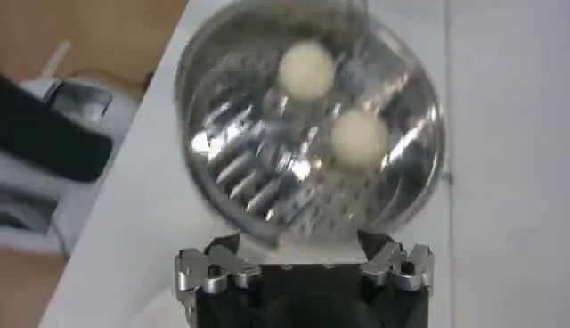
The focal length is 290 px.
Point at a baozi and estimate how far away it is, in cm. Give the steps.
Location: (306, 68)
Opposite edges: (288, 92), (326, 50)
Apparent size = √((326 − 288)² + (92 − 50)²) = 57 px
True size ≈ 7.1 cm
Depth = focal length × true size / apparent size = 290 × 7.1 / 57 = 36.1 cm
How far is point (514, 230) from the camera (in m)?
0.536
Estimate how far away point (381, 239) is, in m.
0.166
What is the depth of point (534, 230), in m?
0.540
